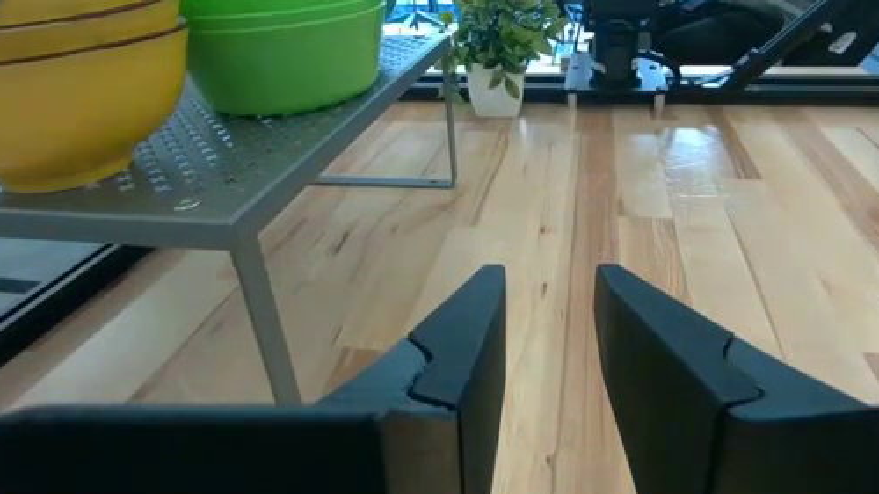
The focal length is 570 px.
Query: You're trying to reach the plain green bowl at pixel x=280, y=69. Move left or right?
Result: left
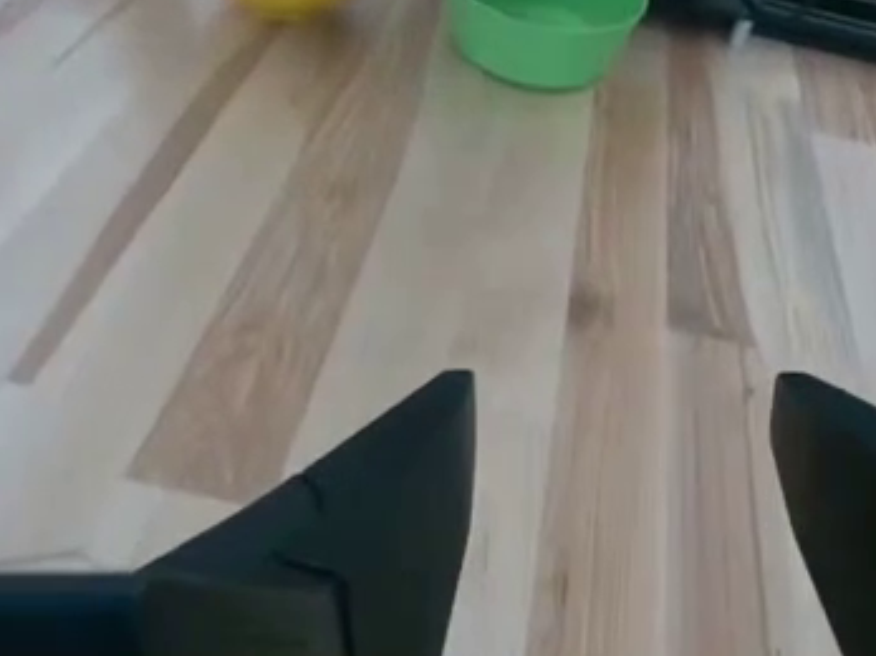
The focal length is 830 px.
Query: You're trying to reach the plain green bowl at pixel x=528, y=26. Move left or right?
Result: left
